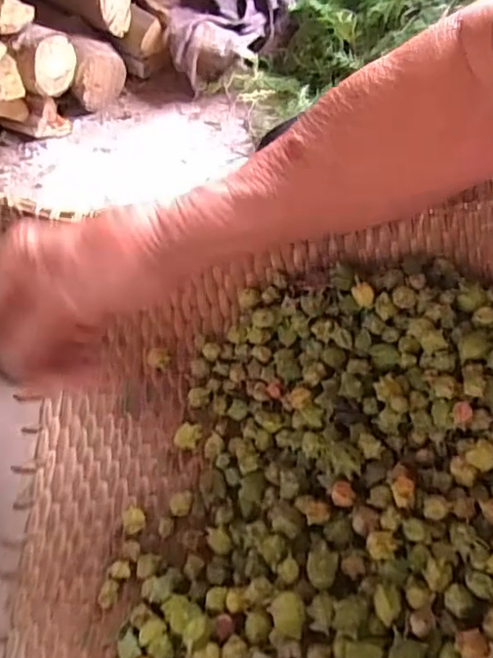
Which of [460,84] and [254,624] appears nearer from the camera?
[460,84]

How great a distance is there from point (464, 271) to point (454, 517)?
170 millimetres

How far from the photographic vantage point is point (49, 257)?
312 millimetres

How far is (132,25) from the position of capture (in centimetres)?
108.5

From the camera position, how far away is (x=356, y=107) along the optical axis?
279mm

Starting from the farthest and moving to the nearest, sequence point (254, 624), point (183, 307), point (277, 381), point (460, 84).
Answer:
1. point (183, 307)
2. point (277, 381)
3. point (254, 624)
4. point (460, 84)

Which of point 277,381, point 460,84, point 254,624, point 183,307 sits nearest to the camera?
point 460,84

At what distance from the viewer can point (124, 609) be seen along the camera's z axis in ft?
1.192

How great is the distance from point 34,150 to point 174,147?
24.9 cm

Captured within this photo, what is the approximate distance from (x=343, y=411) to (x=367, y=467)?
0.034 meters

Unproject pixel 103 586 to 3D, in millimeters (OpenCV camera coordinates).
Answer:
(-80, 144, 367)

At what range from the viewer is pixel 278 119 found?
103.7 centimetres

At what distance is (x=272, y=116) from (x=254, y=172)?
0.799 meters

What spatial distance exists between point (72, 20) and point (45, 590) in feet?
3.447

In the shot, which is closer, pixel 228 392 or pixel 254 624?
pixel 254 624

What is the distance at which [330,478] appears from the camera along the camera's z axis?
33.2 cm

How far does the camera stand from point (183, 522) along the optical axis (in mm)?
382

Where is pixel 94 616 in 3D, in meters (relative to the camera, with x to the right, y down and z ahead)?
(-0.084, 0.159, 0.365)

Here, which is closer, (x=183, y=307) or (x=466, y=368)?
(x=466, y=368)

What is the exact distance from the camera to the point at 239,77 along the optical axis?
1105mm

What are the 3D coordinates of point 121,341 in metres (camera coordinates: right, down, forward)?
(-0.088, 0.006, 0.433)

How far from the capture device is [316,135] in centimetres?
28.8

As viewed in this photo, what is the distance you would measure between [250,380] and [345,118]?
0.633 ft
